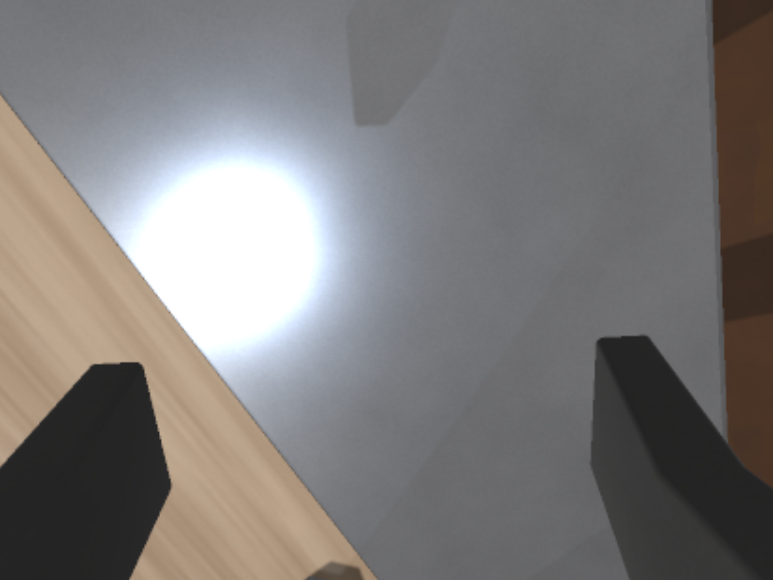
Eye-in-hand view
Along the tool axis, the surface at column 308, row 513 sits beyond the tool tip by 8.9 cm.
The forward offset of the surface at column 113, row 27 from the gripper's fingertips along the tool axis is 9.1 cm.
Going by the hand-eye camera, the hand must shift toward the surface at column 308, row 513 down.
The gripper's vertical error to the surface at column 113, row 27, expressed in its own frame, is 4.6 cm up.
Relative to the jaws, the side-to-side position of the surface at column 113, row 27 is 6.3 cm to the left.
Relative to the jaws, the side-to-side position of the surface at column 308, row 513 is 2.7 cm to the left.
